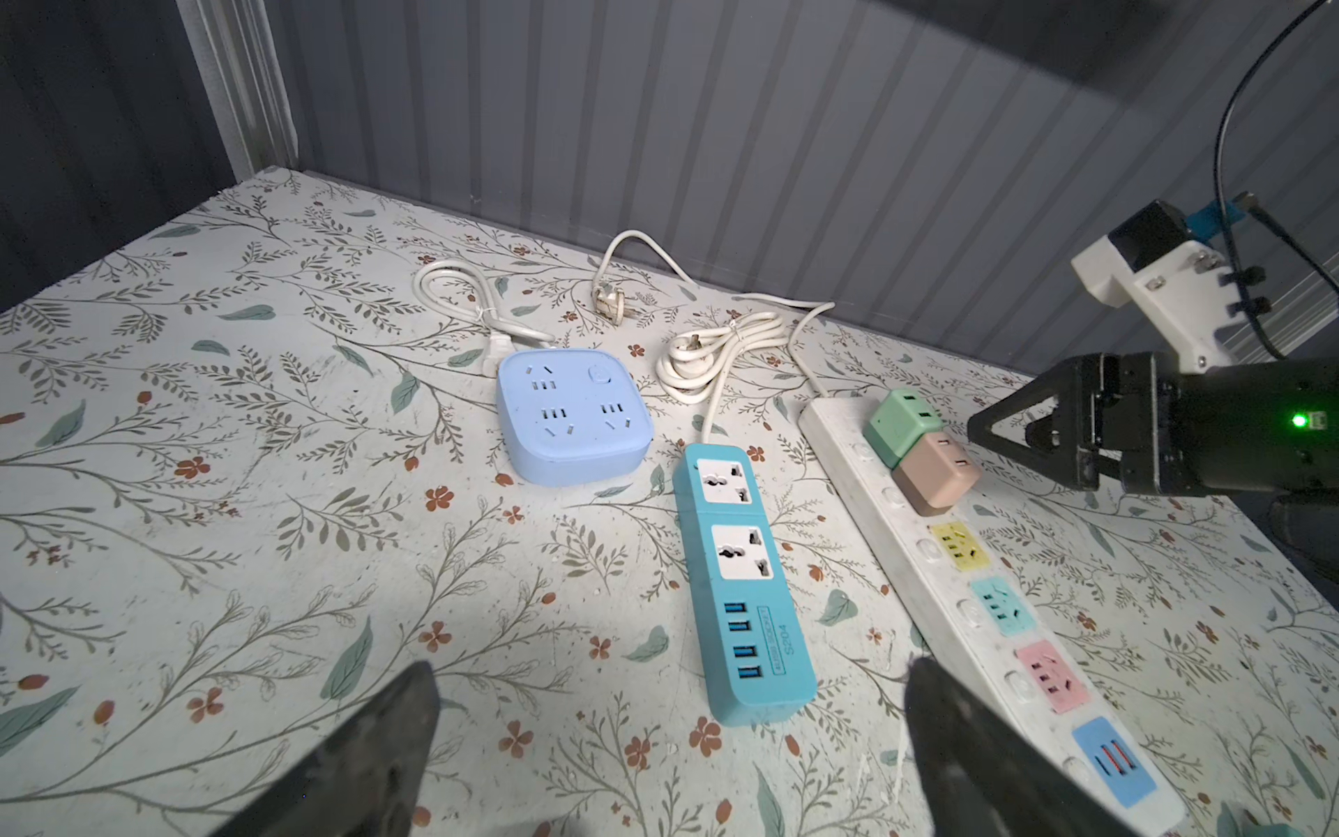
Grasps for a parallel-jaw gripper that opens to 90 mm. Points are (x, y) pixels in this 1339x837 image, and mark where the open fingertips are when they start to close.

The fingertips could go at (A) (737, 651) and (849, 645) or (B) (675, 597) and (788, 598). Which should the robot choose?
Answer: B

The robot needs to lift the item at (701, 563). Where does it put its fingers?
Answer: [[659, 566], [789, 569]]

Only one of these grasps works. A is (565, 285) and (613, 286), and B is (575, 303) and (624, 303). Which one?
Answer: B

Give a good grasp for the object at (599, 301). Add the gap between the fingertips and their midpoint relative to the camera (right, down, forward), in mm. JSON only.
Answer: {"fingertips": [[582, 314], [630, 311]], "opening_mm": 50, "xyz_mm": [-60, -95, 451]}

